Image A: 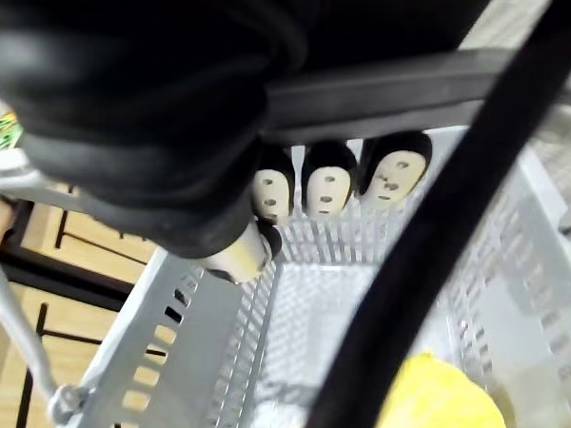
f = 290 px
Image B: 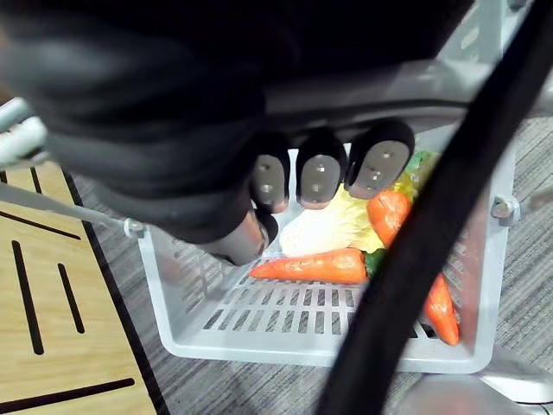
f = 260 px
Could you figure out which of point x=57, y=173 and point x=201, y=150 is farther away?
Point x=57, y=173
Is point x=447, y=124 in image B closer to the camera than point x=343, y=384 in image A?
No
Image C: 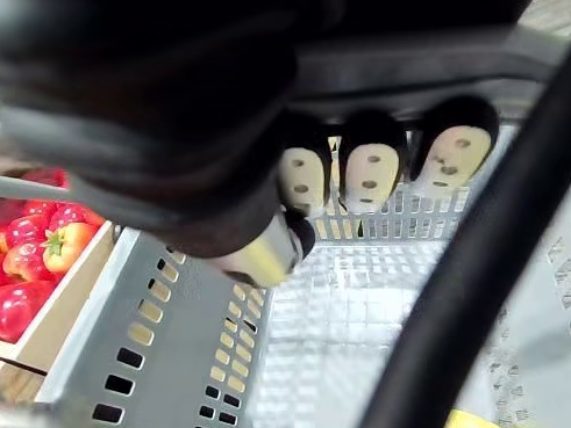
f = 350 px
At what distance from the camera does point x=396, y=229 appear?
0.34 m
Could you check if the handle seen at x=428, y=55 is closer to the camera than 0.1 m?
Yes
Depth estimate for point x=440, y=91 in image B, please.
0.07 m
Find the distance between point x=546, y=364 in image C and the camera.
0.20 m
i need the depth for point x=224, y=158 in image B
0.06 m
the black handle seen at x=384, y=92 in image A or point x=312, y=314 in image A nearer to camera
The black handle seen at x=384, y=92 in image A
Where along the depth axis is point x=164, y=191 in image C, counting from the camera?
0.06 m
